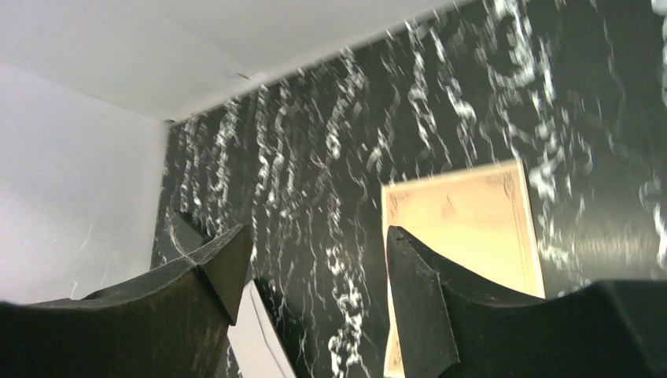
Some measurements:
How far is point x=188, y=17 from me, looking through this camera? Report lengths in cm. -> Depth: 58.9cm.
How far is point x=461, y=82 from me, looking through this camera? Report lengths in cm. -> Depth: 47.2cm.
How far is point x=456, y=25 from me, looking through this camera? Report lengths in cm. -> Depth: 49.4cm.
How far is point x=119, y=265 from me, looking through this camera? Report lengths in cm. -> Depth: 84.1cm.
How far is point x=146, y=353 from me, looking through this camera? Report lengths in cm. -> Depth: 6.5cm.
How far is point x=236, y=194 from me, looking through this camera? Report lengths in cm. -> Depth: 71.2cm.
